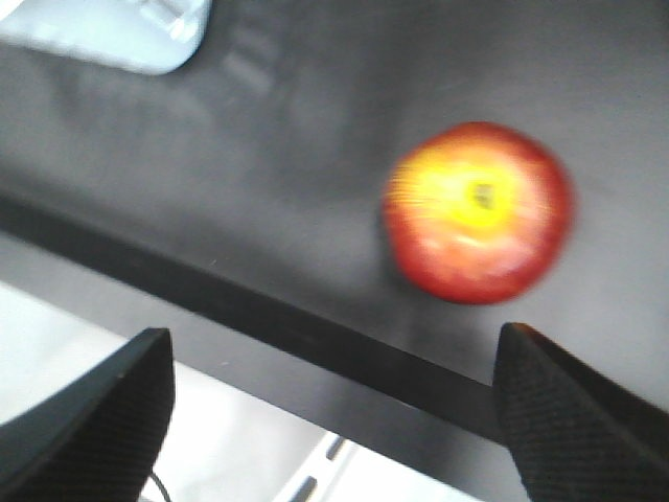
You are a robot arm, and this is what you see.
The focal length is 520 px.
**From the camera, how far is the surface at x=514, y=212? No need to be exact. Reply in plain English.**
It's roughly 193 millimetres from the lens.

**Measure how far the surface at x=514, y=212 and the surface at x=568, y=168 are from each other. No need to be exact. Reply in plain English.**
Just about 65 millimetres.

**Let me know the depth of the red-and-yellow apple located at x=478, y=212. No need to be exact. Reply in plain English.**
The depth is 197 millimetres.

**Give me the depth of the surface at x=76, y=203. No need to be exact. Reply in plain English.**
The camera is 297 millimetres from the surface at x=76, y=203.

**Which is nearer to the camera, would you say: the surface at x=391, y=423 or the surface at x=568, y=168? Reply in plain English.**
Pretty sure it's the surface at x=391, y=423.

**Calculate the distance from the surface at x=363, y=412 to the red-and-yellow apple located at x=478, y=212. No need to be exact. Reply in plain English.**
About 90 millimetres.

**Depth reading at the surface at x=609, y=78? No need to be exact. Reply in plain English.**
235 millimetres.

